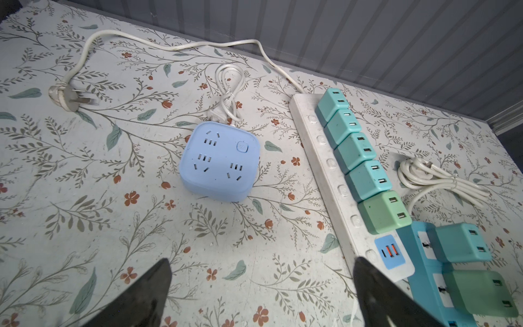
Relative to the gripper's fingertips, the light-blue cube socket seen at (333, 101) is positioned 0.115 meters to the right, 0.040 meters up and 0.234 meters forward.
With the gripper as reference, the blue square socket cube seen at (355, 150) sits to the right.
The gripper's remaining advance to be level with the blue square socket cube seen at (355, 150) is 0.174 meters.
